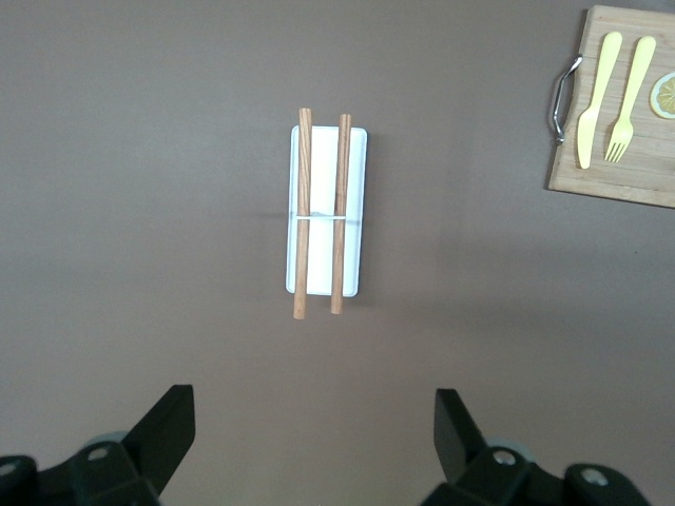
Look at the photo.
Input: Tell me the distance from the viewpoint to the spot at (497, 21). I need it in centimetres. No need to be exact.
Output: 55 centimetres.
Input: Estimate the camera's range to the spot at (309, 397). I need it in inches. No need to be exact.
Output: 25 inches.
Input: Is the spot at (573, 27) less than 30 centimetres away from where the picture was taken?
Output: No.
